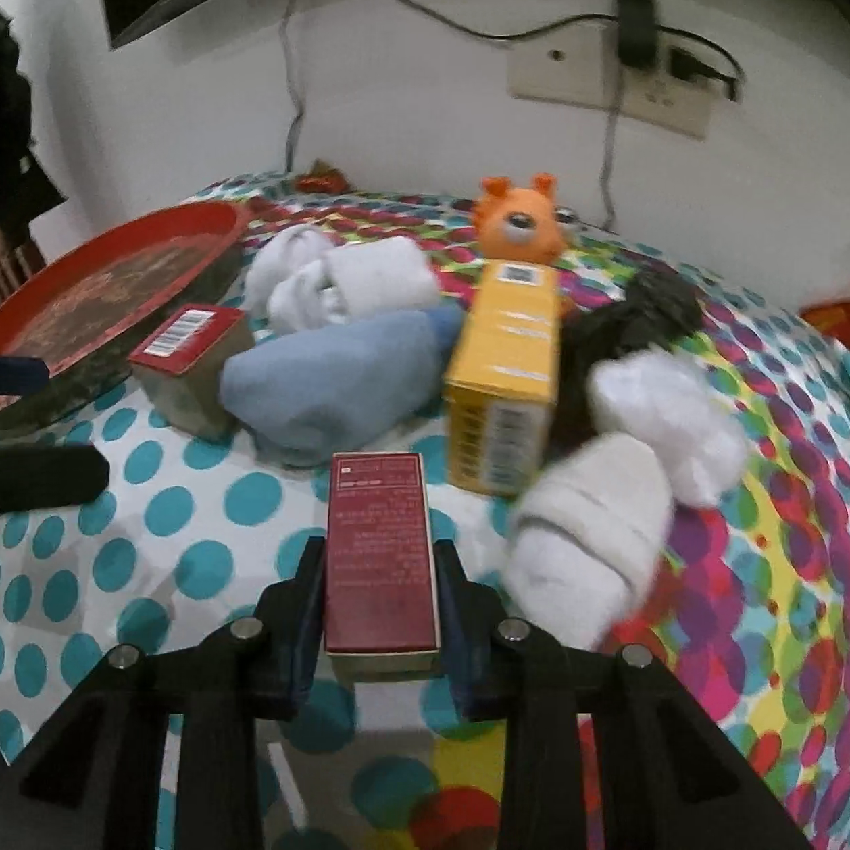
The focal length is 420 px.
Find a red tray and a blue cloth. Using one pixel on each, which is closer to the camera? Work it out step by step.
Red tray: at (94, 302), depth ≈ 32.0 cm
Blue cloth: at (316, 394), depth ≈ 14.2 cm
Depths: 14.2 < 32.0
Answer: blue cloth
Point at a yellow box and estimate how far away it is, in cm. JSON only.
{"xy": [504, 369], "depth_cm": 11.6}
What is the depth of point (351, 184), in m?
0.421
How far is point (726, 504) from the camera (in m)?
0.126
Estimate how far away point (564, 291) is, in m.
0.234
